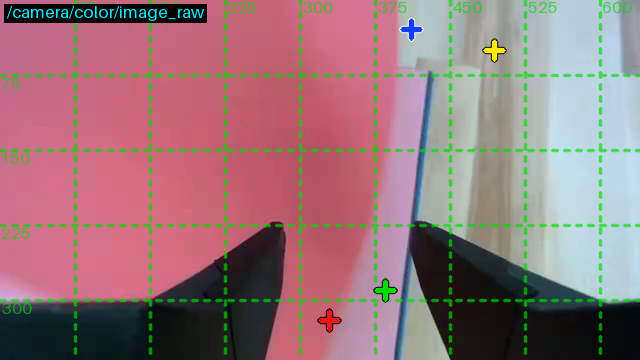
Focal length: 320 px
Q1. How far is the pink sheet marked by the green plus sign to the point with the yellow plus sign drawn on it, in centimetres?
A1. Roughly 17.8 cm.

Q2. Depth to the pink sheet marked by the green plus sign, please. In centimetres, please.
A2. 18.0 cm, roughly.

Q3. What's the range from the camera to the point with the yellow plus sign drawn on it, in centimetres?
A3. Approximately 22.2 cm.

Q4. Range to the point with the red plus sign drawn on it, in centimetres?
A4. It's roughly 17.6 cm from the lens.

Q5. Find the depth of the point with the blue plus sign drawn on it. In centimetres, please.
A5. 22.9 cm from the camera.

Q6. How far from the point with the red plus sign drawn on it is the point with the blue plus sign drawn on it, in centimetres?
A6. Just about 20.1 cm.

